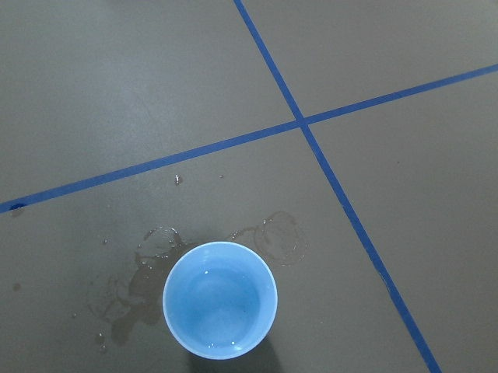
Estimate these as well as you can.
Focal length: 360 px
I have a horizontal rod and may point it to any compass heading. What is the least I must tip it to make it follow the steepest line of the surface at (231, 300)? About 7 deg.
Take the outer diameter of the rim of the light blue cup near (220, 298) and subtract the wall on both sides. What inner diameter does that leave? About 7.3 cm.
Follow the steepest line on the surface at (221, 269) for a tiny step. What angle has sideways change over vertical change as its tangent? About 9 deg.
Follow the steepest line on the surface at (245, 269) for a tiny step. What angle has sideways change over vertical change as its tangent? About 8 deg.
